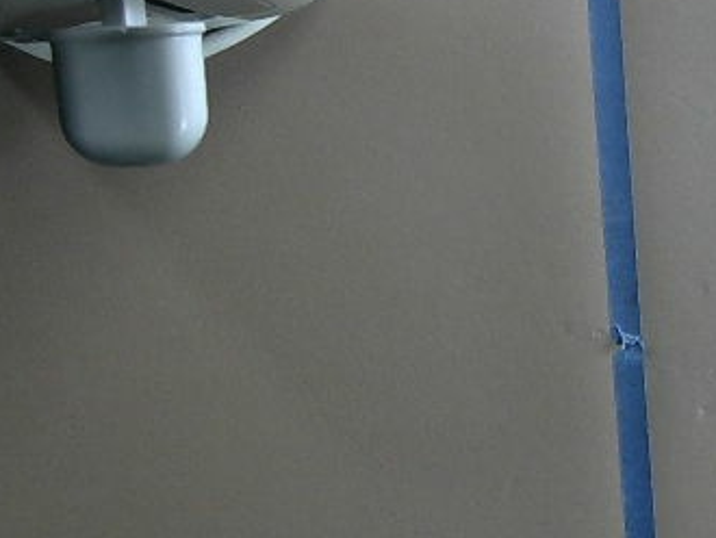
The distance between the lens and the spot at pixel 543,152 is 31.9 centimetres.
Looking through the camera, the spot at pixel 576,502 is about 34.0 centimetres away.
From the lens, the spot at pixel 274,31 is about 31.7 centimetres away.
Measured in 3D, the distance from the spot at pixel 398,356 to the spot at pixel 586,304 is 6.4 centimetres.
